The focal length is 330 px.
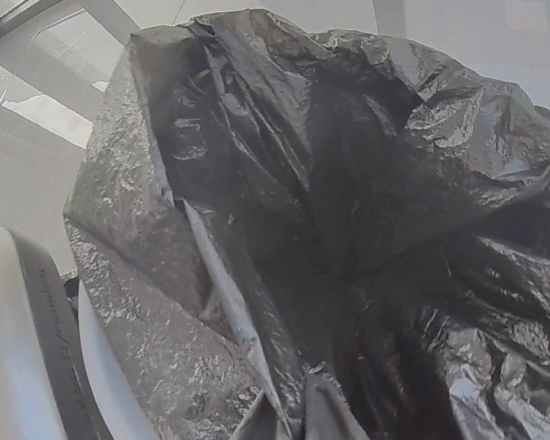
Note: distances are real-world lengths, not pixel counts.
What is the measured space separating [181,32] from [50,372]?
0.236m

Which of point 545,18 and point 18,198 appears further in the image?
point 18,198

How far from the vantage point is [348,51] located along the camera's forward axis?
13.5cm

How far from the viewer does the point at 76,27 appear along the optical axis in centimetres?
74.5

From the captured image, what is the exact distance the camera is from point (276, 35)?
0.140 metres

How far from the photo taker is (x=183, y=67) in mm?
136

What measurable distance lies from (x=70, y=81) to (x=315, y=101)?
77.7 cm

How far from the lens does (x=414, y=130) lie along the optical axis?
134mm

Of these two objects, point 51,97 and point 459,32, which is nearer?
point 459,32

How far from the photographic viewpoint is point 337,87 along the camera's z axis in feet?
0.475

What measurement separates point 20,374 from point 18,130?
0.801 meters

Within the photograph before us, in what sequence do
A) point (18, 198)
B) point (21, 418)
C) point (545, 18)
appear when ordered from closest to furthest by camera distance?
point (21, 418), point (545, 18), point (18, 198)

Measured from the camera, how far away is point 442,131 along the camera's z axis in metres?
0.125

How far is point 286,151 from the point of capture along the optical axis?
0.516 ft

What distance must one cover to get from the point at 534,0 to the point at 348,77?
42.7 cm

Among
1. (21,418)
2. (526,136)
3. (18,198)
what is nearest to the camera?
(526,136)

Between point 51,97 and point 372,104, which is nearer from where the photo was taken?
point 372,104

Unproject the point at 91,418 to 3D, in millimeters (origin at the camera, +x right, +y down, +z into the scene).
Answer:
(-135, 145, 203)

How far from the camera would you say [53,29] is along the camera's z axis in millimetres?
812

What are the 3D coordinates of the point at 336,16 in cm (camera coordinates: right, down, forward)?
(8.6, -29.4, 42.3)

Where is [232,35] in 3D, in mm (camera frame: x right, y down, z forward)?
(-21, -85, 139)

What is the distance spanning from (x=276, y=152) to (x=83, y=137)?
1.973ft

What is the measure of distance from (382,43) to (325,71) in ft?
0.095
